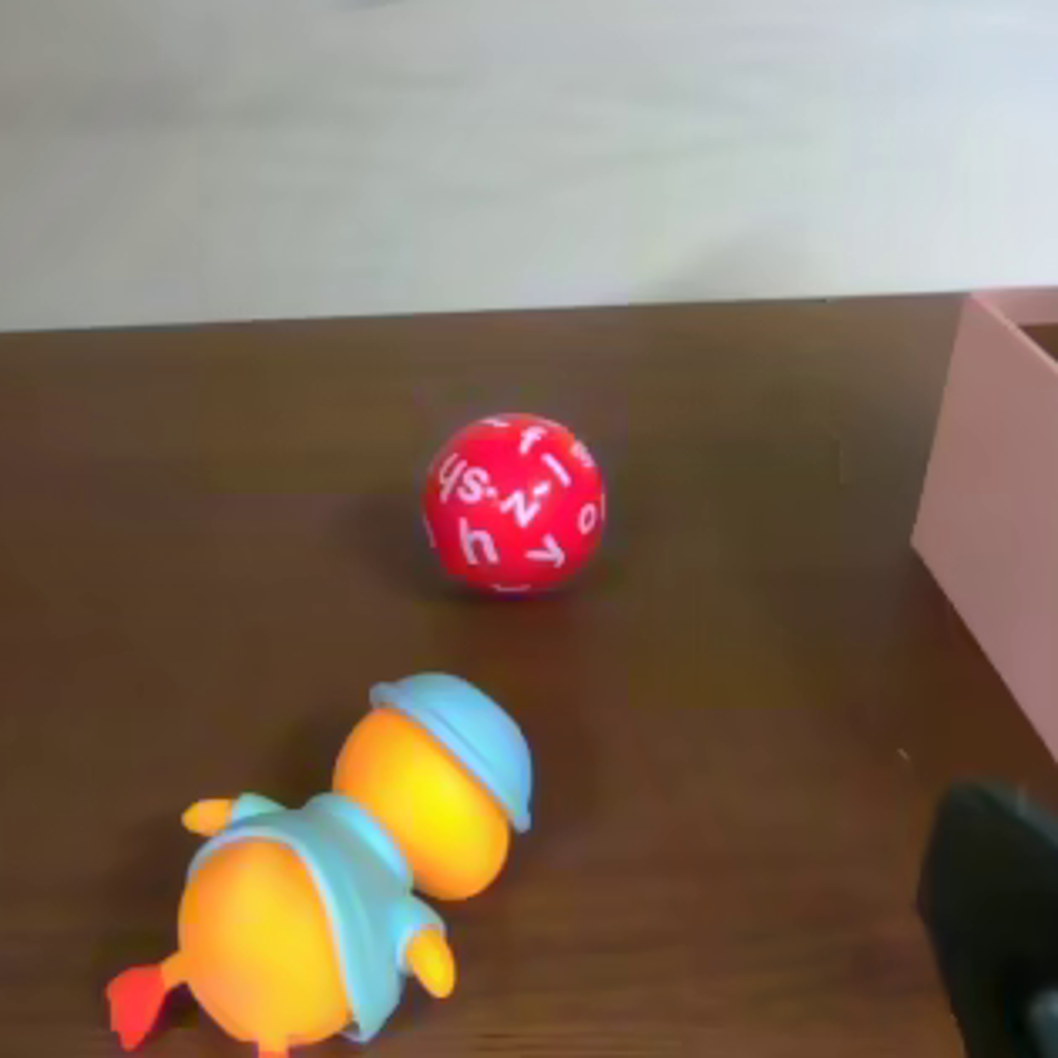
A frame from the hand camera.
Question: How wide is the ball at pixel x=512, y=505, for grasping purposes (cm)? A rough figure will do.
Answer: Looks like 6 centimeters.

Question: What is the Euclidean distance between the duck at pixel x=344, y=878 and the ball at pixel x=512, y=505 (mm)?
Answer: It comes to 153 millimeters.

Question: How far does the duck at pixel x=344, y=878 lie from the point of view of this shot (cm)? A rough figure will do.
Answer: Close to 25 centimeters.

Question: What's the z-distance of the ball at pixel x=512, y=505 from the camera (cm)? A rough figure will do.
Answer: Its depth is about 37 centimeters.

